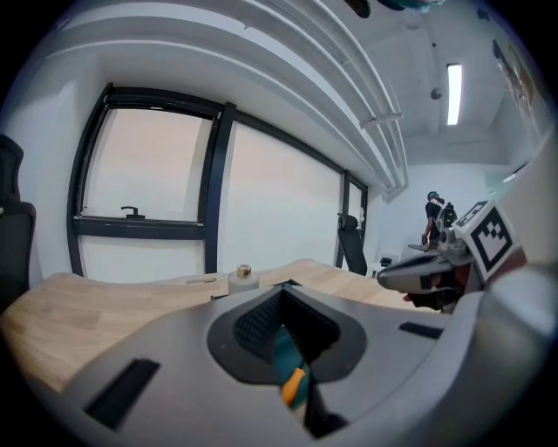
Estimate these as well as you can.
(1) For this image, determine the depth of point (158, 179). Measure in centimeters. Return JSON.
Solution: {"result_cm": 56.6}
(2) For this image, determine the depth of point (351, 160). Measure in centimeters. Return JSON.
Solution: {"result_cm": 134.0}
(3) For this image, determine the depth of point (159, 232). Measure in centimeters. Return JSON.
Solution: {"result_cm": 56.8}
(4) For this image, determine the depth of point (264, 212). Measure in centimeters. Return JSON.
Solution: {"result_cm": 101.3}
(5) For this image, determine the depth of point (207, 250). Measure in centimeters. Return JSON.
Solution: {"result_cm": 70.7}
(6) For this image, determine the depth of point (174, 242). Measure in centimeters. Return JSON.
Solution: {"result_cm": 63.6}
